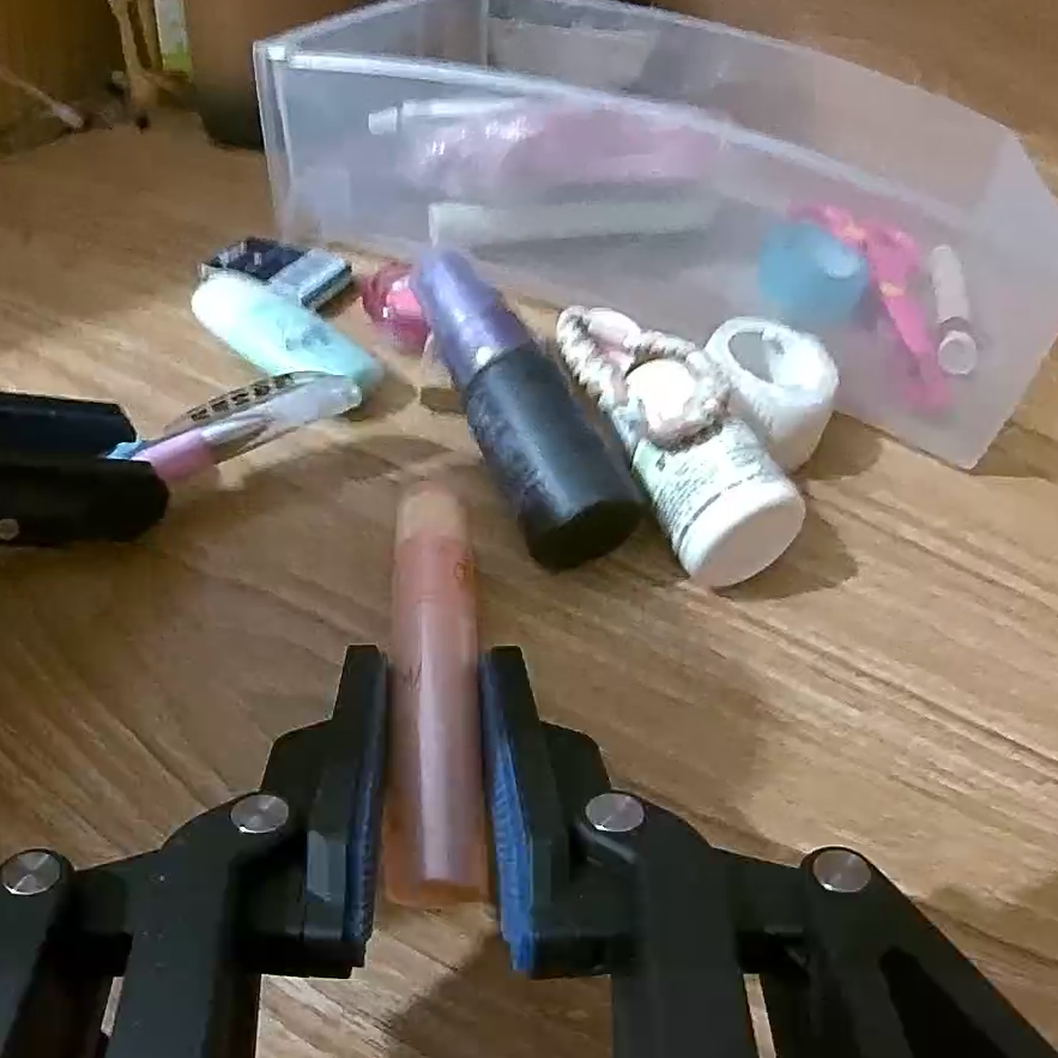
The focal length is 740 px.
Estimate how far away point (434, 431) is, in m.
0.193
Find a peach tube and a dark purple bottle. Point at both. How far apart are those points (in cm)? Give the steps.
Peach tube: pixel (435, 784), depth ≈ 10.2 cm
Dark purple bottle: pixel (561, 470), depth ≈ 14.7 cm
Difference in the image plane ≈ 5.3 cm
Depth difference = 14.7 − 10.2 = 4.5 cm
Straight-line distance = √(difference in the image plane² + depth difference²) = √(5.3² + 4.5²) = 7.0 cm
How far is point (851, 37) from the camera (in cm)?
31.1
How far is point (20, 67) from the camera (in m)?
0.391
